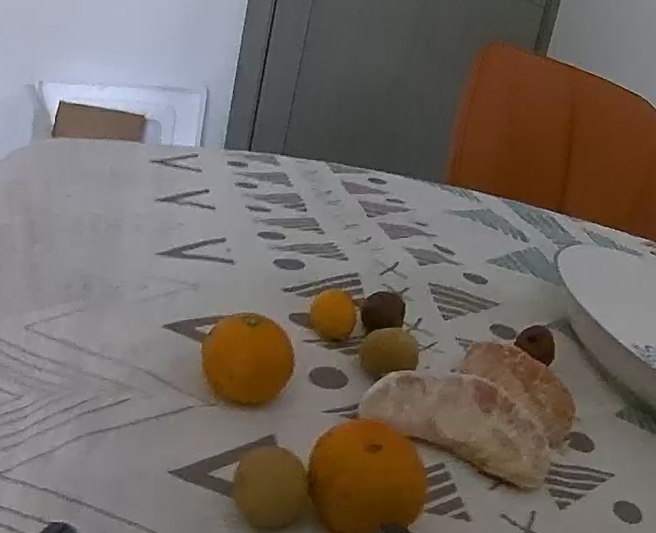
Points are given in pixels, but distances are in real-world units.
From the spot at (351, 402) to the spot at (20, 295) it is 168 mm.
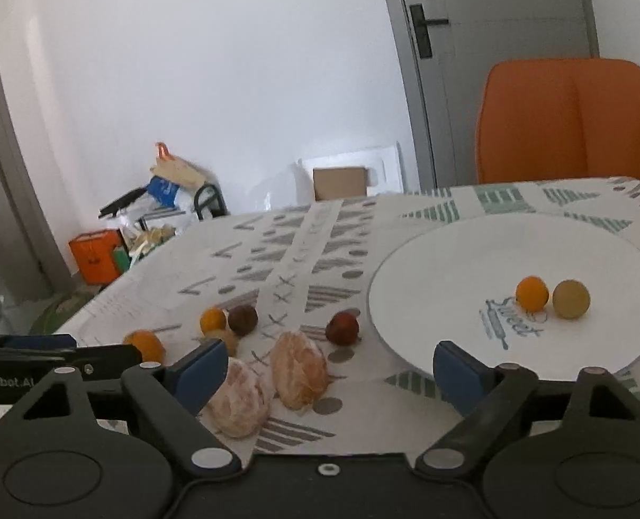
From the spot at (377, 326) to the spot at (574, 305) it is 137 mm.
